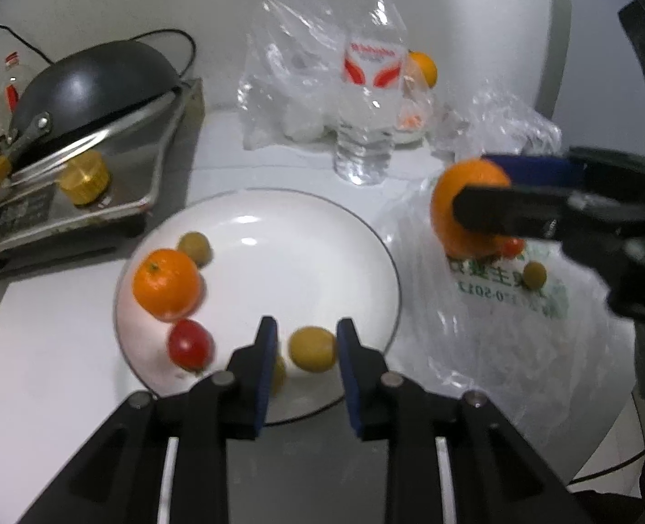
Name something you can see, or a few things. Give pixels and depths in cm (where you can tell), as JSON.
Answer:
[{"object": "red tomato", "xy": [188, 344], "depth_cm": 12.6}, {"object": "white round plate", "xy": [306, 245], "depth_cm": 20.9}, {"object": "tabletop", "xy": [32, 373]}, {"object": "small yellow-green round fruit", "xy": [312, 348], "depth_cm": 13.0}, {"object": "small greenish fruit", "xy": [194, 247], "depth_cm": 17.6}]

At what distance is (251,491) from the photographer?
0.101 m

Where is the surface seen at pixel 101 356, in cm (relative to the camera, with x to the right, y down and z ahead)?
(-14.8, 6.6, 13.8)

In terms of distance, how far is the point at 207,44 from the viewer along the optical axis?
38.5cm

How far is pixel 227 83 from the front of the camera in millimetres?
457

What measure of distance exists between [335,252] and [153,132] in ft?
0.645

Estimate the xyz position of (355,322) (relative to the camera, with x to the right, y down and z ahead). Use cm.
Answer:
(2.0, 3.6, 16.6)

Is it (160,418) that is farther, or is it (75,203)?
(75,203)

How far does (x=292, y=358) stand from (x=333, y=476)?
0.222ft

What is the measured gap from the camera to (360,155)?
27.2cm

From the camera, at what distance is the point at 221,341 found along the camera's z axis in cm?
15.3

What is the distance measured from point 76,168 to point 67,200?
1.38 inches

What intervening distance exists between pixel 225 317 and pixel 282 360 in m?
0.049

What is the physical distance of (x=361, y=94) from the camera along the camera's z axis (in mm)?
226

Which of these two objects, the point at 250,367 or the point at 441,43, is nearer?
the point at 250,367

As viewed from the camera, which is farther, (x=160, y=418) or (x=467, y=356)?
(x=467, y=356)

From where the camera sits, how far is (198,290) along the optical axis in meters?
0.160

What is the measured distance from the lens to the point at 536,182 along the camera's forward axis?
4.01 inches
